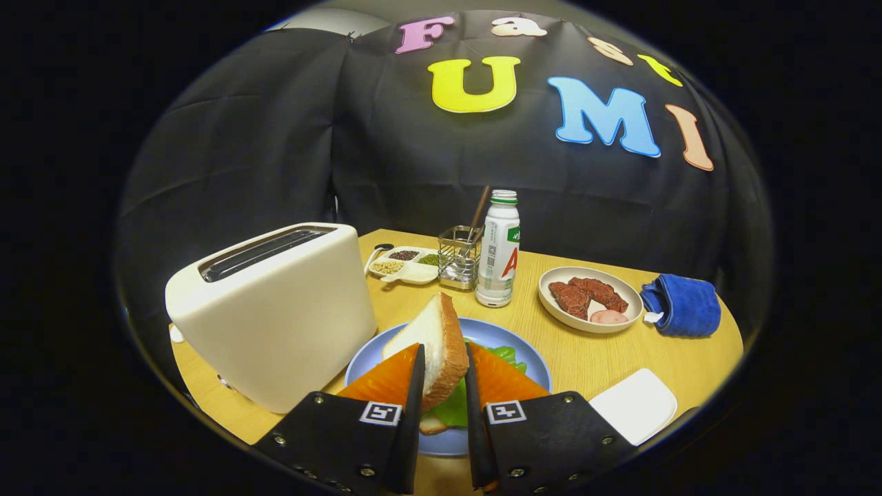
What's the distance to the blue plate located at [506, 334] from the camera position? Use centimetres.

25.1 cm.

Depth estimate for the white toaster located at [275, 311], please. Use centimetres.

13.2 cm.

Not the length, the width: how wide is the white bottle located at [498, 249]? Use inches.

2.1 in.

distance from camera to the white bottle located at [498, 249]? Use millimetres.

317 mm.

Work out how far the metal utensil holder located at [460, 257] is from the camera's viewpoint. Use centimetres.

40.8 cm.

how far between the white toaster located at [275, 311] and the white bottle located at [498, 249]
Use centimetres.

28.3 cm.

